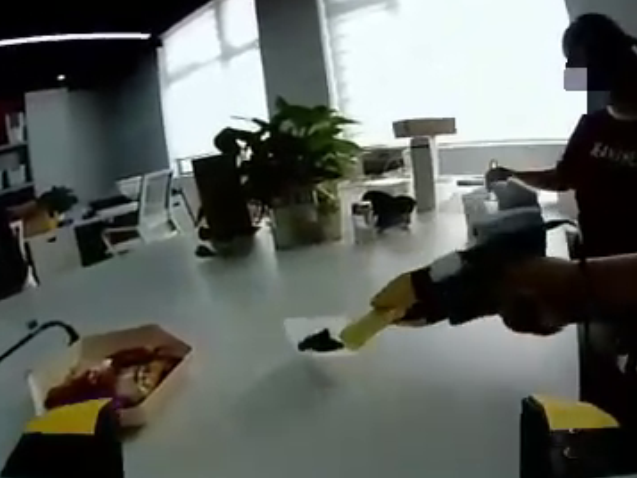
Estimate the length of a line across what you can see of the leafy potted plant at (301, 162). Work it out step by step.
Actual span ≈ 34.4 cm
Edge pixels: (273, 116), (342, 229)
Span in the image = √((342 - 273)² + (229 - 116)²) = 132 px
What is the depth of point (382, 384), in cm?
33.2
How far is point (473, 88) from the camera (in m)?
2.00
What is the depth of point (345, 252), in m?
0.78
